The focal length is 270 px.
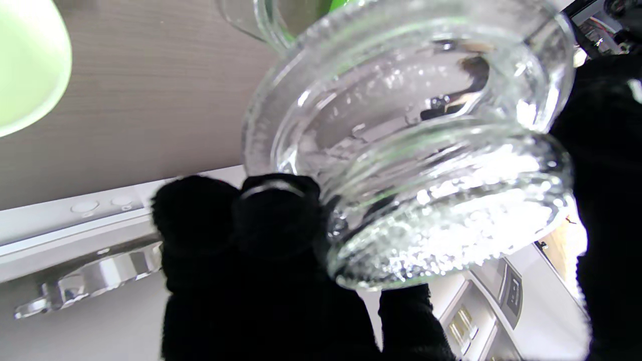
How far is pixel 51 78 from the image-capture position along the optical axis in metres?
0.158

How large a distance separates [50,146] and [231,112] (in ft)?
0.647

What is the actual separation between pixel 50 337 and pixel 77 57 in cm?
30.7

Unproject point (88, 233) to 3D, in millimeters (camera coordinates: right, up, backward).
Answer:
(-330, -77, -373)

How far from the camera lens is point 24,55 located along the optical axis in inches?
6.13

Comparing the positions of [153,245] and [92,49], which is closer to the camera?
[92,49]

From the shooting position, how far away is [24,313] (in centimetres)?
30.1

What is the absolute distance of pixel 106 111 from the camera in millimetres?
280

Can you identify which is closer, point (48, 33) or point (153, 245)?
point (48, 33)

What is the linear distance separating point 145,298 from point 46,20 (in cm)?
33.2

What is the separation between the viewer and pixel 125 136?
327 mm

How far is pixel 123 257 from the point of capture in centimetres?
37.7

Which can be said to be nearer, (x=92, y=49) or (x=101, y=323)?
(x=92, y=49)

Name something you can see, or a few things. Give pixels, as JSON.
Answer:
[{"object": "lid", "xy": [416, 150]}]

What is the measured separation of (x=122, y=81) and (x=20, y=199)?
23.1 cm

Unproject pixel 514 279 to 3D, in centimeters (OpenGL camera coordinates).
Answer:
(61.6, -33.5, -89.7)

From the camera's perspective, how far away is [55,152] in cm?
29.5

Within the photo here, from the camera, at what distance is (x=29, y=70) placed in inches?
6.11
